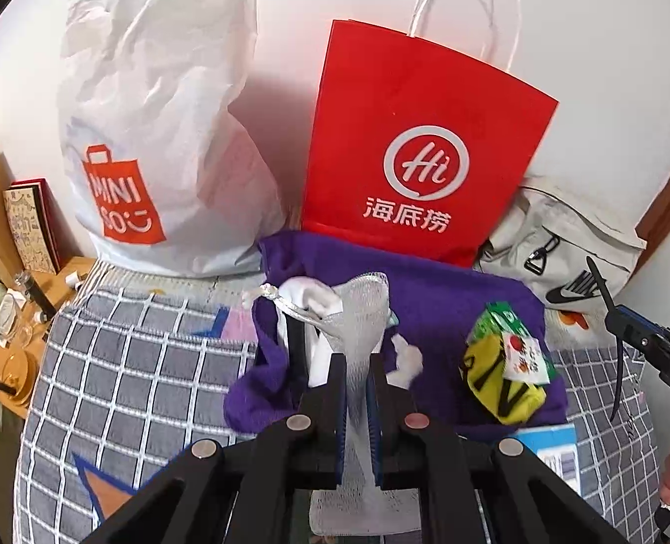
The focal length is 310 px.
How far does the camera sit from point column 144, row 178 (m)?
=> 0.191 m
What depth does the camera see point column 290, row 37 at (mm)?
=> 275 mm
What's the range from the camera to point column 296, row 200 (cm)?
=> 37.1 cm
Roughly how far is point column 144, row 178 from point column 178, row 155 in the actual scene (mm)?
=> 34 mm
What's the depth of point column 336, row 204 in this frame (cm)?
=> 32.3 cm
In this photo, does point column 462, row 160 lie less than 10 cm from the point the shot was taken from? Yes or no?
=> no
